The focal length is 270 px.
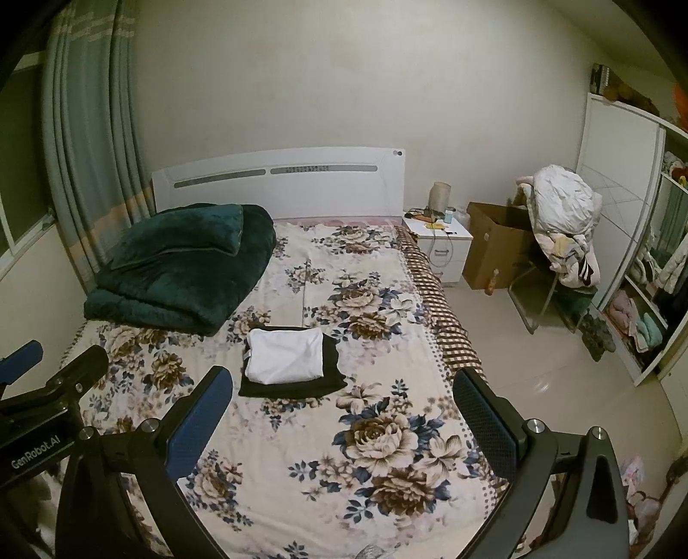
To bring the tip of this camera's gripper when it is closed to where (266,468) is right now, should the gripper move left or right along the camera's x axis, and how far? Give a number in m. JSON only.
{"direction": "left", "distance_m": 0.198}

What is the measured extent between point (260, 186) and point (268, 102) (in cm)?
58.6

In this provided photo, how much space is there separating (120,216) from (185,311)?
115.0 centimetres

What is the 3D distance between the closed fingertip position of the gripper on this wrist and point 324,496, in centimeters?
60.0

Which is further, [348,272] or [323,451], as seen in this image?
[348,272]

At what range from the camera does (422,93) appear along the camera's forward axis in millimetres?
1338

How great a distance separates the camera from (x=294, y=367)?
2.461 ft

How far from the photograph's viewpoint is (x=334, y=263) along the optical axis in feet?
4.21

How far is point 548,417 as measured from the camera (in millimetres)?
1070

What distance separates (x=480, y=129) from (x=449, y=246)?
37.73 inches

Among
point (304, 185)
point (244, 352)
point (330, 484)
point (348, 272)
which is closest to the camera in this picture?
point (330, 484)

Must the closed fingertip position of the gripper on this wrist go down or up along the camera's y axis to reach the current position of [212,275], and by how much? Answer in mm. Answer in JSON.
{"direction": "up", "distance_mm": 105}

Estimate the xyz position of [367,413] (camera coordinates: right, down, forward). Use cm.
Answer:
(7.4, 34.6, 69.7)

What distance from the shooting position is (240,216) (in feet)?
4.19

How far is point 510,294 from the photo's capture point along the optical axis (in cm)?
190.3

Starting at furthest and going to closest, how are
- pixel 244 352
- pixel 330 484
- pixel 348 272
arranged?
pixel 348 272
pixel 244 352
pixel 330 484

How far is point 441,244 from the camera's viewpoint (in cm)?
166.0

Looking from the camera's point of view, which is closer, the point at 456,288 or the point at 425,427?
the point at 425,427

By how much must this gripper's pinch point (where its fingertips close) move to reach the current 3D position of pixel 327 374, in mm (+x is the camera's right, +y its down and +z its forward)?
(-43, 204, 619)

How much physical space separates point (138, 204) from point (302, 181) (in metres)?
1.25

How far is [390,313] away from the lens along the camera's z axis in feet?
3.34

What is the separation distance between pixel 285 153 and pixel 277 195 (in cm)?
29.2

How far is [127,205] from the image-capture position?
1.31 meters

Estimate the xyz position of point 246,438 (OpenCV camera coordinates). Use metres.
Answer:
(-0.265, 0.406, 0.620)

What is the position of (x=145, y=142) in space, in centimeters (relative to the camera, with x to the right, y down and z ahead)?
(-142.9, -109.9, 129.1)

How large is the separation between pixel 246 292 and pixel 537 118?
250.2 cm

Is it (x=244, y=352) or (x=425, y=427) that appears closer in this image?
(x=425, y=427)
